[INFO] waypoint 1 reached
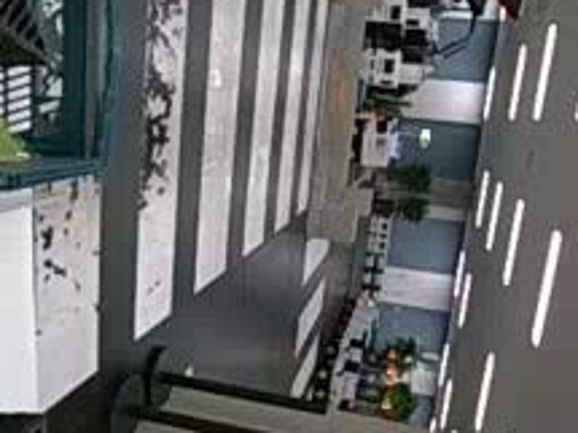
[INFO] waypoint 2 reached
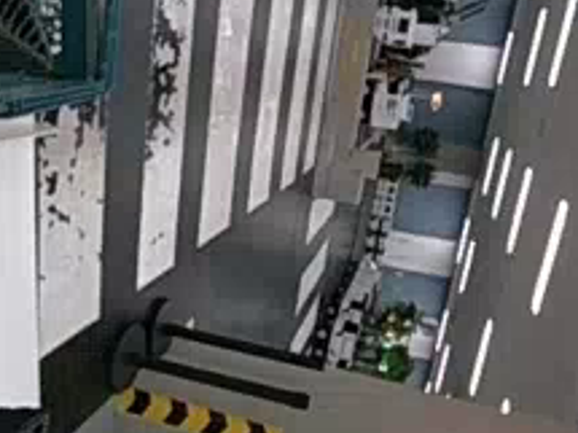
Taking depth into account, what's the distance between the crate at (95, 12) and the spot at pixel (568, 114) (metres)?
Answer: 7.13
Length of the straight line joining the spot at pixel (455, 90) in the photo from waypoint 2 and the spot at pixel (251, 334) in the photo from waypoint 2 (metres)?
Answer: 10.30
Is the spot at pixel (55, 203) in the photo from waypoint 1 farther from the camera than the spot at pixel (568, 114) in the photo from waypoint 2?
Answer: no
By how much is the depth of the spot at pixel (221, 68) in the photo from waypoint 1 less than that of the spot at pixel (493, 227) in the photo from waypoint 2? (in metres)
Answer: 6.82
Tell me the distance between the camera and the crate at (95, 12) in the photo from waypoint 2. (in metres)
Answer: 0.44
